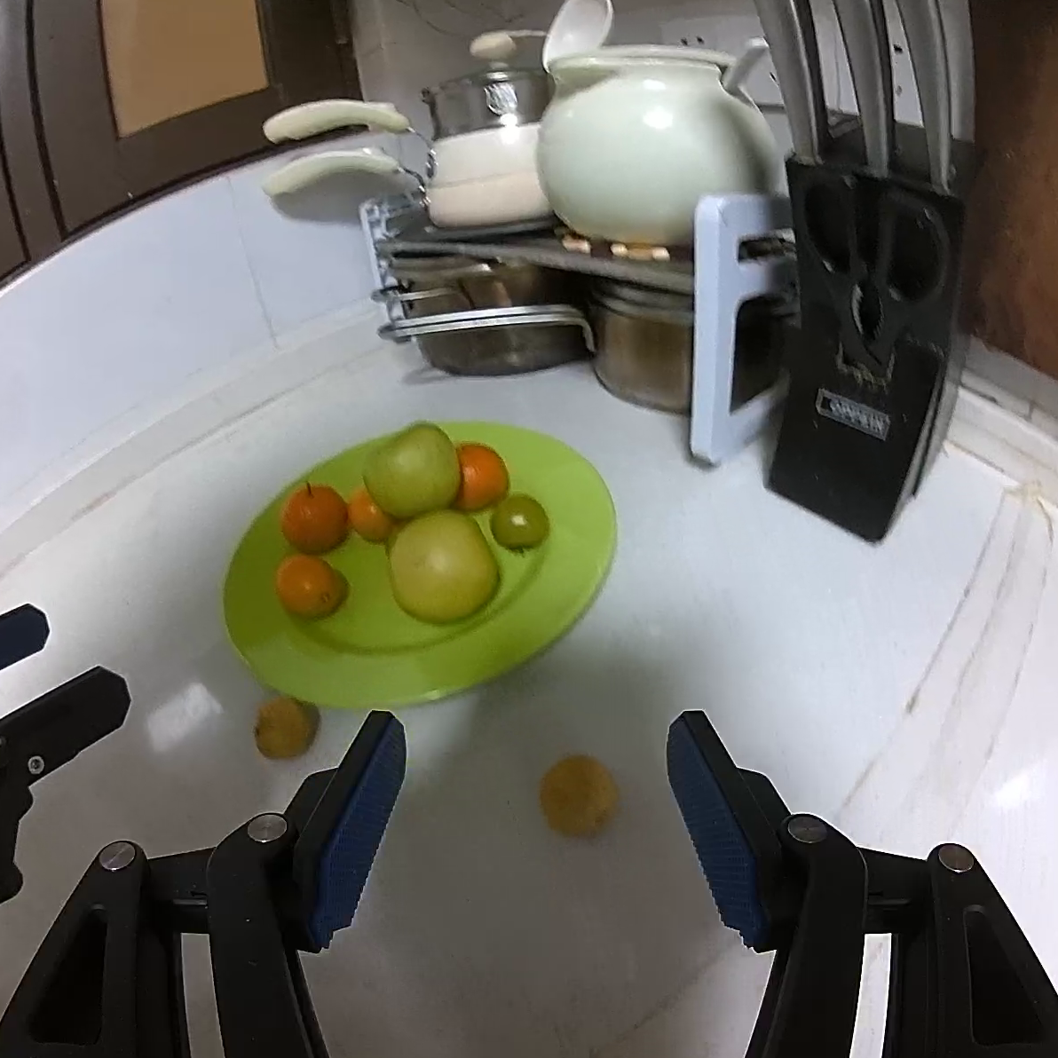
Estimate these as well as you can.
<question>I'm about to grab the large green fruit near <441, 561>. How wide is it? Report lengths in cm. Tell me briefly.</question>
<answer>Best guess: 4.6 cm.</answer>
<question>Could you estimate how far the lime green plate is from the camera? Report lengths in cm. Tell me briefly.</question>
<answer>Around 24.0 cm.</answer>
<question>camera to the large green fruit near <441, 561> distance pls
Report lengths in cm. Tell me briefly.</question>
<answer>Somewhere near 23.0 cm.</answer>
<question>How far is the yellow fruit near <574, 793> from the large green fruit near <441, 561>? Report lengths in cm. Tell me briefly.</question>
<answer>Roughly 11.0 cm.</answer>
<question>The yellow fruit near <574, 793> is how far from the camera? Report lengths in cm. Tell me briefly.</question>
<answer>Approximately 17.6 cm.</answer>
